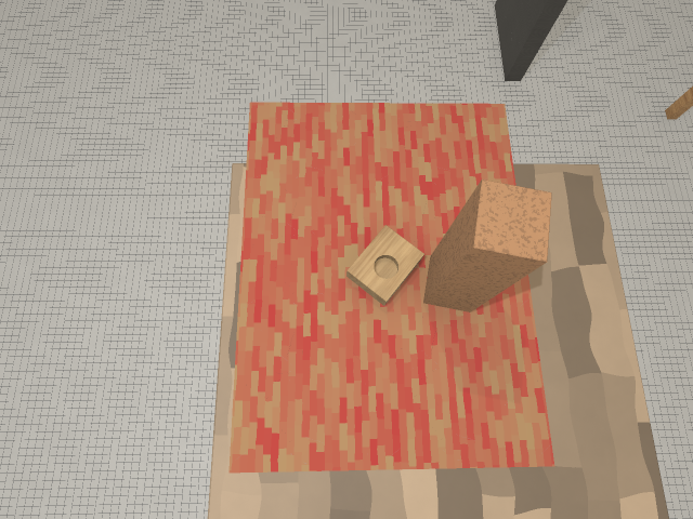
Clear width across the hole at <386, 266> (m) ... 0.03 meters
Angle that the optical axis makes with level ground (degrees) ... 73 degrees
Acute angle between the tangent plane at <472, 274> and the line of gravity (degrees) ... 0 degrees
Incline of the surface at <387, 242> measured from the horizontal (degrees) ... 0 degrees
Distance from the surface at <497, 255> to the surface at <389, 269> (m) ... 0.21 meters
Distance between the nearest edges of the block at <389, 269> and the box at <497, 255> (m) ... 0.01 meters
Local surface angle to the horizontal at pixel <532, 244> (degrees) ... 0 degrees
